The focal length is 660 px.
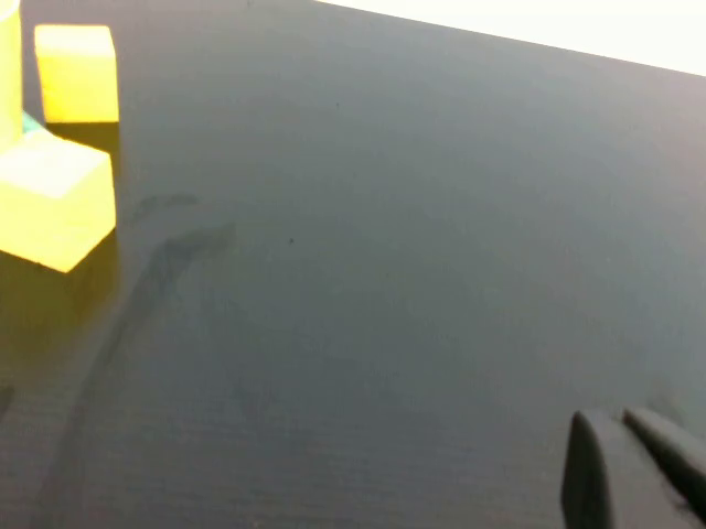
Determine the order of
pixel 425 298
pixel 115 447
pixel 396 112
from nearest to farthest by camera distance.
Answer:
pixel 115 447, pixel 425 298, pixel 396 112

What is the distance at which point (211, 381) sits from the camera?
0.227 metres

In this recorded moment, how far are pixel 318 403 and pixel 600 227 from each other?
20.5 centimetres

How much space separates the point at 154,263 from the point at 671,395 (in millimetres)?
211

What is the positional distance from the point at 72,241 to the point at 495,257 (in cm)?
18.7

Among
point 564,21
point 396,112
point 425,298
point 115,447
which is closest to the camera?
point 115,447

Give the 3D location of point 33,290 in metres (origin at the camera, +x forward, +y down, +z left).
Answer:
(0.246, 0.007, 0.114)

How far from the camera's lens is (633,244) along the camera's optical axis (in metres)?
0.349

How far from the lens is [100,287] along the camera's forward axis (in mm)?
253

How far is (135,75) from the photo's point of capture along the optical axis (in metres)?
0.400

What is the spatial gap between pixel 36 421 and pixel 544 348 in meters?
0.188

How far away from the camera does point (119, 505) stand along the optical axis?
0.189m

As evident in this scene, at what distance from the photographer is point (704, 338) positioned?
297 millimetres

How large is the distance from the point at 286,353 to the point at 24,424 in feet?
0.286

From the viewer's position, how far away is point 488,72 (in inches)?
19.82

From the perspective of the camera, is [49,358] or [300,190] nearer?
[49,358]

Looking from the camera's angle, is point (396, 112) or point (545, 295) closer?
point (545, 295)

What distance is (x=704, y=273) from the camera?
338mm

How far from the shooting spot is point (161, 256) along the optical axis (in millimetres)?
272

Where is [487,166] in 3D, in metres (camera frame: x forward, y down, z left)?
(0.388, -0.061, -0.083)

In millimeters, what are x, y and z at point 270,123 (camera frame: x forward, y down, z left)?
(381, -85, 42)

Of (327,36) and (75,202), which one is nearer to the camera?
(75,202)

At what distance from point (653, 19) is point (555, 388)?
0.458 m
